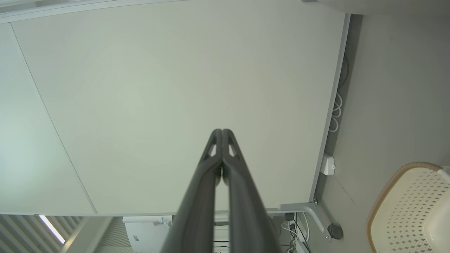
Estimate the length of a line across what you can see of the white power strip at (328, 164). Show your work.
Actual size: about 9.8 cm
Opposite edges: (326, 175), (330, 155)
Apparent size = sqrt((330 - 326)^2 + (175 - 155)^2) = 20 px
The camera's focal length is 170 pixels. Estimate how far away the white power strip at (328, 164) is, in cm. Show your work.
Distance from the camera = focal length * actual size / apparent size = 170 * 9.8 / 20 = 83.3 cm
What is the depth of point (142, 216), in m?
0.949
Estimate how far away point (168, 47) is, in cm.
58.0
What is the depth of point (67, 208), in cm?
89.9
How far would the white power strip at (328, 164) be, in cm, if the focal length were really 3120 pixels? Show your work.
Distance from the camera = focal length * actual size / apparent size = 3120 * 9.8 / 20 = 1528.8 cm
